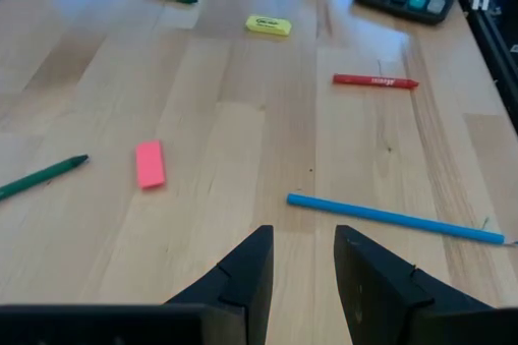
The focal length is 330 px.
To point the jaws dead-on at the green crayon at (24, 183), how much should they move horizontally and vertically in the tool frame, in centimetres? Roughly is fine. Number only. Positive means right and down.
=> -21, 3
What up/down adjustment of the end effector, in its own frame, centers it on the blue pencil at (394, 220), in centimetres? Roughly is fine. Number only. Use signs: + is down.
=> 5
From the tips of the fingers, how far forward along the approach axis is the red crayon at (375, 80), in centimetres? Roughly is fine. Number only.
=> 25
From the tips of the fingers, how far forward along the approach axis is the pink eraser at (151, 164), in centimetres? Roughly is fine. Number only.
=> 16
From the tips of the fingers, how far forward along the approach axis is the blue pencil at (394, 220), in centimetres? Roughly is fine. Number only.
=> 13
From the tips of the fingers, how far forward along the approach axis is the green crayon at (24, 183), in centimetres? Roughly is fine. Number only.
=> 14
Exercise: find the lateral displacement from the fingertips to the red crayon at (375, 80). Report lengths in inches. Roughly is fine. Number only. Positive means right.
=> 3
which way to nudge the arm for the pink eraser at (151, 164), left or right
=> left
